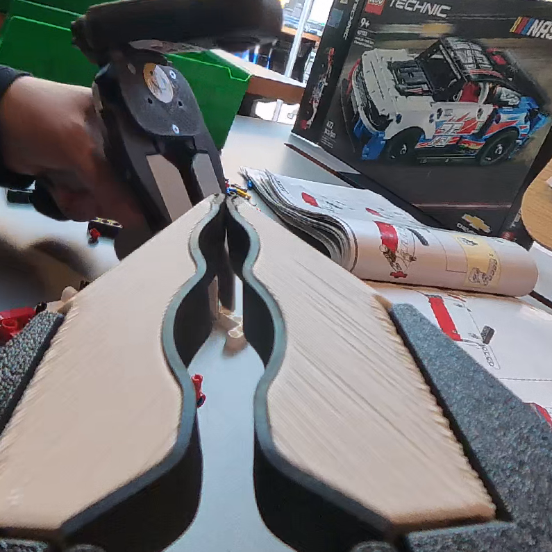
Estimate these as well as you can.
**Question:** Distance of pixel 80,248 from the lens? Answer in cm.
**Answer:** Roughly 36.9 centimeters from the viewpoint.

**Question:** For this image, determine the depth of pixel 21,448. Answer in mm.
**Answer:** 70 millimeters, roughly.

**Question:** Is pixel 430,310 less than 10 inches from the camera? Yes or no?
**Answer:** No.

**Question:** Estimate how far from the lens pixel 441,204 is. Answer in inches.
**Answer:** It's roughly 28.2 inches from the lens.

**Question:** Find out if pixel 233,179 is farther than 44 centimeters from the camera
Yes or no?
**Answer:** Yes.

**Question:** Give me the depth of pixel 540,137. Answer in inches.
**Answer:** 23.8 inches from the camera.

